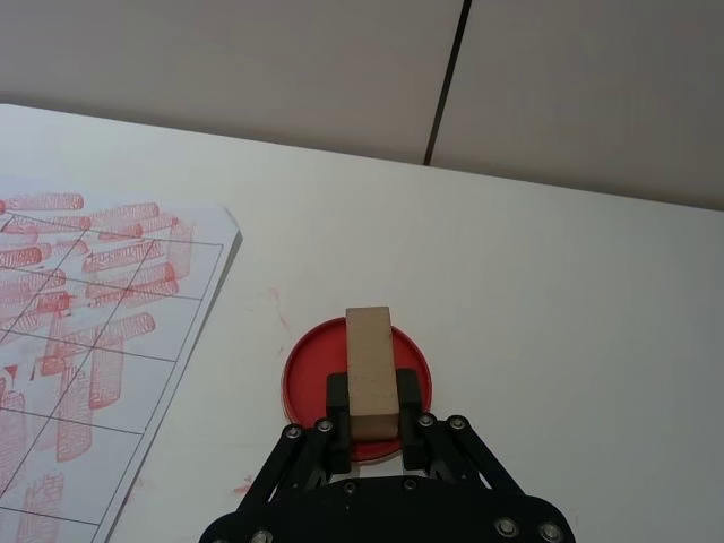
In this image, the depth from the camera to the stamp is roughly 6.6 in.
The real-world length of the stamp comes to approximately 2.0 in.
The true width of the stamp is 0.7 in.
